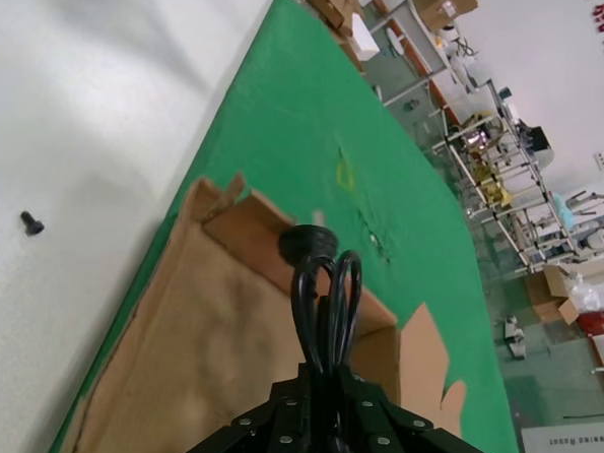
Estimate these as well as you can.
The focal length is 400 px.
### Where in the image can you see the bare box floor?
195,343

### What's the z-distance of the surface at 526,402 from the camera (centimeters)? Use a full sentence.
The camera sees the surface at 526,402 at a depth of 313.2 centimetres.

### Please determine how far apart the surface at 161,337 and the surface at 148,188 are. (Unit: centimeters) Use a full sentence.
distance from the surface at 161,337 to the surface at 148,188 is roughly 10.1 centimetres

